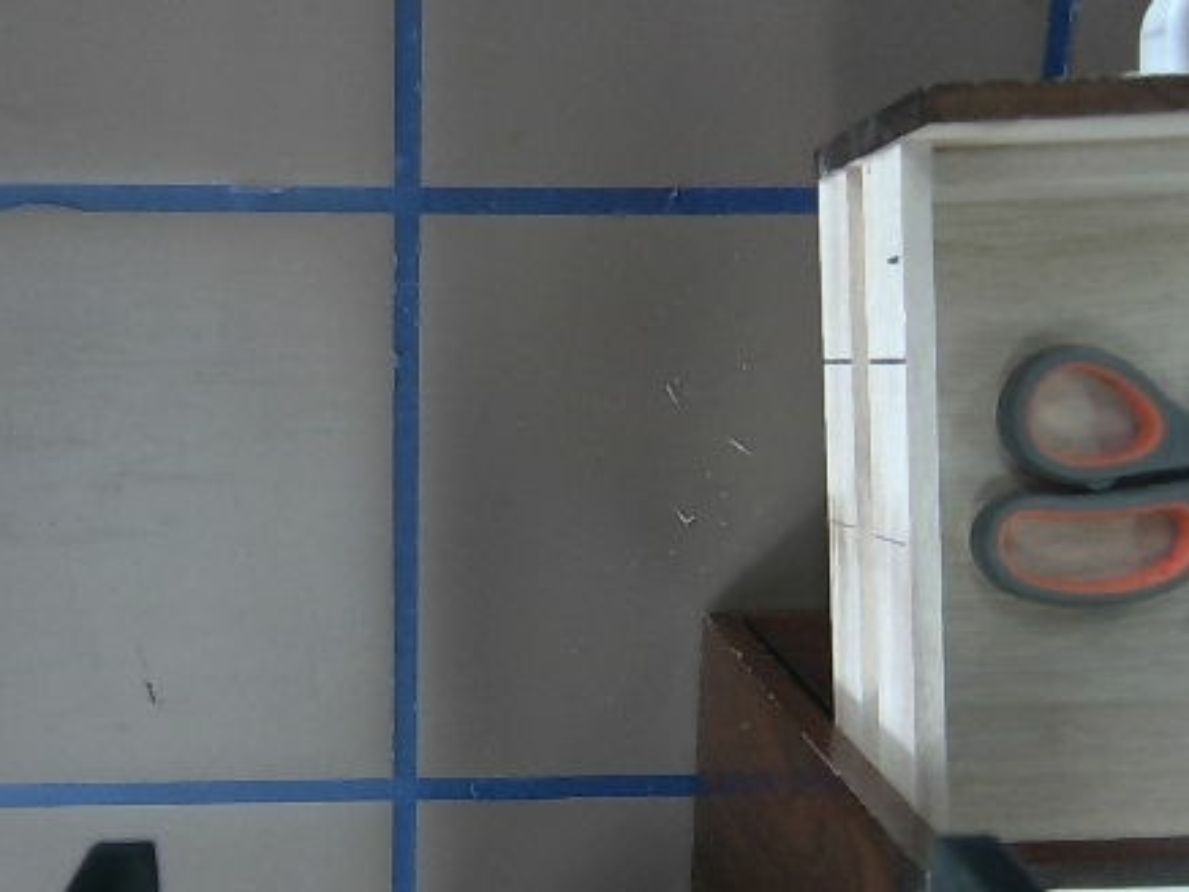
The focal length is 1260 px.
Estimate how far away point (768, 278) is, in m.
0.48
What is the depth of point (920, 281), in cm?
34.0
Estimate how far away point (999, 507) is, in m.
0.38
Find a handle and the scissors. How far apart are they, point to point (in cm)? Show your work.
Handle: at (1097, 547), depth ≈ 38.5 cm
Scissors: at (1165, 474), depth ≈ 38.2 cm
Gap across the image ≈ 3.0 cm
Depth gap = 38.5 − 38.2 = 0.3 cm
Distance = √(gap across the image² + depth gap²) = √(3.0² + 0.3²) = 3.0 cm
